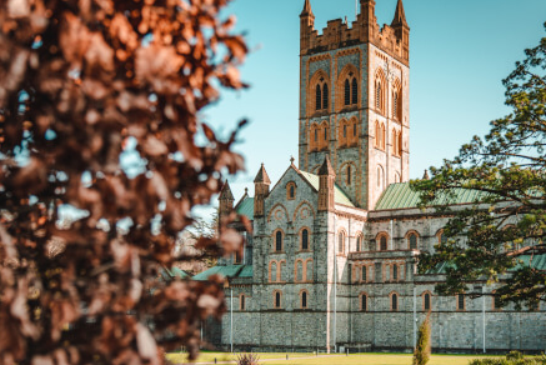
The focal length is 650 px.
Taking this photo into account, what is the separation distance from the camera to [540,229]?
20025 millimetres

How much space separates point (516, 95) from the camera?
22.1 metres

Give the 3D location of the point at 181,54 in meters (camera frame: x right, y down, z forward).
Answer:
(-0.43, -0.61, 3.15)

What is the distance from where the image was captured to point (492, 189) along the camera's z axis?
847 inches

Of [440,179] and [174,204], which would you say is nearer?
[174,204]

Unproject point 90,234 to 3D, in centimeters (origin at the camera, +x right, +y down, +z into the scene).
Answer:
(-72, 21, 260)

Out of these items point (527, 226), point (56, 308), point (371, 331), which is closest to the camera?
point (56, 308)

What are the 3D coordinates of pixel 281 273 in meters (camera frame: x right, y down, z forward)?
(0.80, 8.24, 58.85)

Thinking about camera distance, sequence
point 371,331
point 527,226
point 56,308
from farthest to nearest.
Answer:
1. point 371,331
2. point 527,226
3. point 56,308

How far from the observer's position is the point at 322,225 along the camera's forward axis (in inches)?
2233

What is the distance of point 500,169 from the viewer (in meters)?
21.6

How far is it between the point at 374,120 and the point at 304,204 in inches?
503

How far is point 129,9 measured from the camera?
306cm

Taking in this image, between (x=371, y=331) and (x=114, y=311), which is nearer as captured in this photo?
(x=114, y=311)

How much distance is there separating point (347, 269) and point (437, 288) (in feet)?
122

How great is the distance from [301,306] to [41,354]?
5563 cm

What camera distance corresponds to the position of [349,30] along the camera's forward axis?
67.0 meters

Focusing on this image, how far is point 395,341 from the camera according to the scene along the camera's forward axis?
182 feet

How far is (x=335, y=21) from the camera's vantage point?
6838 cm

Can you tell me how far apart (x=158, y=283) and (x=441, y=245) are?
836 inches

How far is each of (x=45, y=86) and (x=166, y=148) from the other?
627 millimetres

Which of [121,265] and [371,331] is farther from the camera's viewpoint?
[371,331]

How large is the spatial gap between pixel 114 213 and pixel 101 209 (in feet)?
0.26
